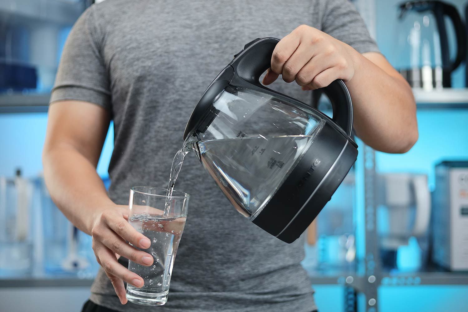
Question: The electric kettle at (270, 144) — how wide is it in reality?
Answer: Around 20.1 cm.

Question: Teleop here, how wide is the drinking glass at (161, 236) so I can set the jaws?
Answer: Around 6.5 cm.

Question: How long is the drinking glass at (161, 236) in reality?
Answer: Around 14.8 cm.

Question: From this vantage point, how far off is the drinking glass at (161, 236)?
Answer: Around 80.3 cm.

